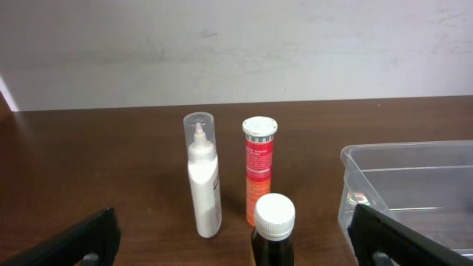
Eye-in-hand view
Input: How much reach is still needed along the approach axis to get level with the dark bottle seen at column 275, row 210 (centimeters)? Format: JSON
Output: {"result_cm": 6.2}
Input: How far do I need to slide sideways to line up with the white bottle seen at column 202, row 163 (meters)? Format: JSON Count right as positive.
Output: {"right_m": -0.034}
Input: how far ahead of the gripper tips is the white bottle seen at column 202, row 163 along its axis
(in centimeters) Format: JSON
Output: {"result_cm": 13.5}
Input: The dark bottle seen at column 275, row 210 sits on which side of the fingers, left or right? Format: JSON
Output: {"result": "right"}
